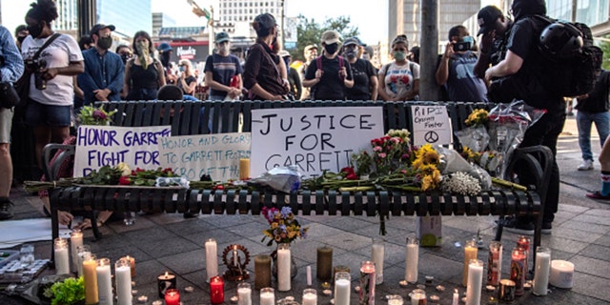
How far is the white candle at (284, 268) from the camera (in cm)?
297.5
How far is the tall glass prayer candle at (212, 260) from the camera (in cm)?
309.2
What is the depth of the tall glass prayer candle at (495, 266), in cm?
305.5
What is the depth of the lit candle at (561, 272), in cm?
306.8
